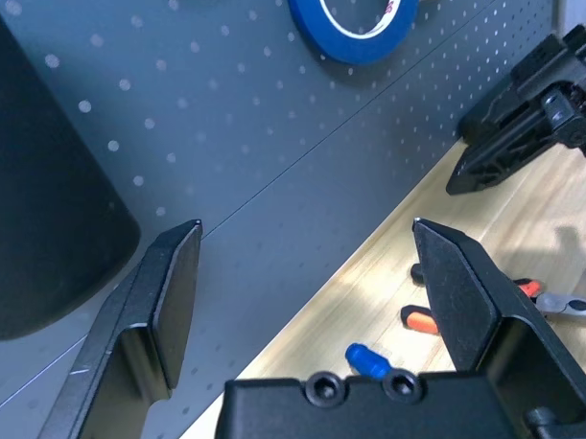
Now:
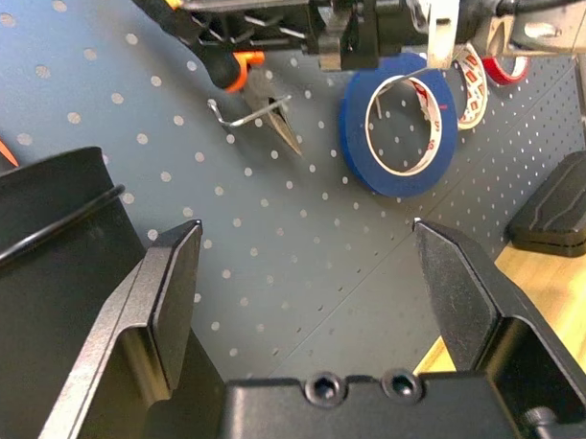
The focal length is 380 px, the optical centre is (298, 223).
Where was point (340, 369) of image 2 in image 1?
[279, 242]
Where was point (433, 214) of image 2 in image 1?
[385, 94]
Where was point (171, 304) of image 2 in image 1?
on the gripper
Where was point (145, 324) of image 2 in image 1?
on the gripper
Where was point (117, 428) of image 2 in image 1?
on the gripper
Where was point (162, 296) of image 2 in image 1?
on the gripper
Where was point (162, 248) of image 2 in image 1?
on the gripper
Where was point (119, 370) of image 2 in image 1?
on the gripper
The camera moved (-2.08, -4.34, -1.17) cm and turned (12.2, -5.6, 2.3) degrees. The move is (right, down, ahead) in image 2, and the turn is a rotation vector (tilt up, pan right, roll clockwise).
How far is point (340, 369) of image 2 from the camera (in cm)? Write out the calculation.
Same point in image 1: (279, 242)
Lens distortion: small
Without the rotation = (279, 242) rotated by (-12.2, 5.6, -2.3) degrees = (319, 325)
Disparity in y = 325 - 369 = -44 px
Pixels from centre = 325 - 223 = 102 px
Depth = (focal length · move down - pixels from centre · move ahead) / disparity = (380 · (-4.34) - 102 · (-1.17)) / (-44) = (-1649.2 - (-119.34)) / (-44) = -1529.86 / (-44) = 34.8 cm
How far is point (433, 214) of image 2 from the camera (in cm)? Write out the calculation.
Same point in image 1: (385, 94)
Lens distortion: small
Without the rotation = (385, 94) rotated by (-12.2, 5.6, -2.3) degrees = (416, 173)
Disparity in y = 173 - 214 = -41 px
Pixels from centre = 173 - 223 = -50 px
Depth = (focal length · move down - pixels from centre · move ahead) / disparity = (380 · (-4.34) - (-50) · (-1.17)) / (-41) = (-1649.2 - 58.5) / (-41) = -1707.7 / (-41) = 41.7 cm
